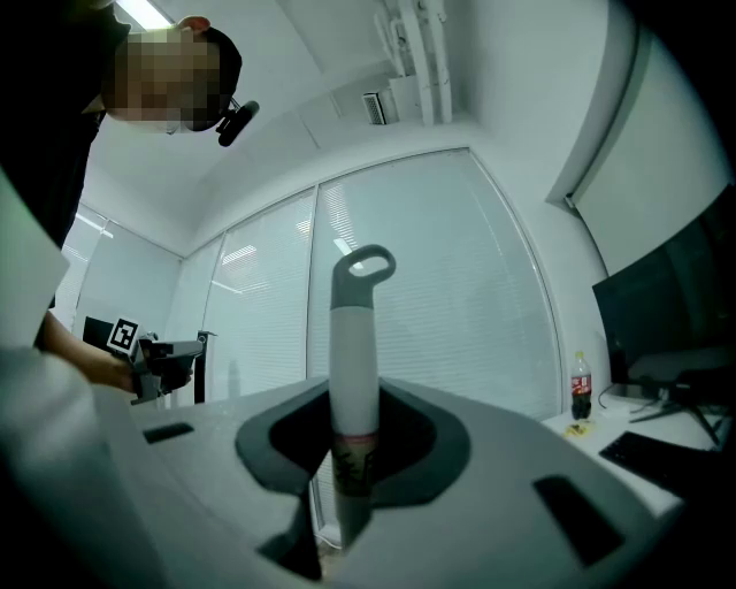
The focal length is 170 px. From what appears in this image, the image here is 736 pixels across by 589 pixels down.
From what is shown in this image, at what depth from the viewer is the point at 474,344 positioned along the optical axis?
24.07 inches

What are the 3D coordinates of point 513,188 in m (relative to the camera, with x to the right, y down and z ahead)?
(0.814, -0.581, 0.689)

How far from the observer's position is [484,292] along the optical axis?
648mm

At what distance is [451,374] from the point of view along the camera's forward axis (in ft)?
2.000

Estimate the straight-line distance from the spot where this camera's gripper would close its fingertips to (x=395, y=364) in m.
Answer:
0.643

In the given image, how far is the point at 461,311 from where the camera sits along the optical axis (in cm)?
66.2

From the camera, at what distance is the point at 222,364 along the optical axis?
101.0 cm

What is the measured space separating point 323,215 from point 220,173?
2683mm

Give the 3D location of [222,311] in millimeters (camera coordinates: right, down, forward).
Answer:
(-1119, 132, 1151)

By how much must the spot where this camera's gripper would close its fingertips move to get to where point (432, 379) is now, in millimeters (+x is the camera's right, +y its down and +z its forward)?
(279, 283, 520)

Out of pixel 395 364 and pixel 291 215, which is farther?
pixel 291 215

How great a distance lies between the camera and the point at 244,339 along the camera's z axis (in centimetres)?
99.2

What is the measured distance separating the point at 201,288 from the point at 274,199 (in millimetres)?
1132

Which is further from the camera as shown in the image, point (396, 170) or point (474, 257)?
point (396, 170)

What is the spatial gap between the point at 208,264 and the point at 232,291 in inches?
28.12

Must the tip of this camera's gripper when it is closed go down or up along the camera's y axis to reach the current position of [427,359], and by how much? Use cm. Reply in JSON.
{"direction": "down", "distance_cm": 20.9}

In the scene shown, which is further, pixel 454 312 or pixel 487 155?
pixel 487 155

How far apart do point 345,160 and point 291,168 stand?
0.633m

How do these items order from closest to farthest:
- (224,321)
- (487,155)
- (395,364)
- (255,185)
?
(395,364) → (487,155) → (224,321) → (255,185)

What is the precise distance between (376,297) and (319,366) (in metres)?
0.428

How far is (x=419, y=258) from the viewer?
782 mm

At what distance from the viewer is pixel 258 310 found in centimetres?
101.4

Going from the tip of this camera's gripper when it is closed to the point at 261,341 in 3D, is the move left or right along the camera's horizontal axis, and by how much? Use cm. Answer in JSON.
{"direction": "left", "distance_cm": 60.8}

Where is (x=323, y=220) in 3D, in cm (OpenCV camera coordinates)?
(-26.0, -47.4, 104.9)

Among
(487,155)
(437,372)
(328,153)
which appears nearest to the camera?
(437,372)

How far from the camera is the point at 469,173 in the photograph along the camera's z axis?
819mm

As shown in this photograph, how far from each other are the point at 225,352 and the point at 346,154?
5.838 ft
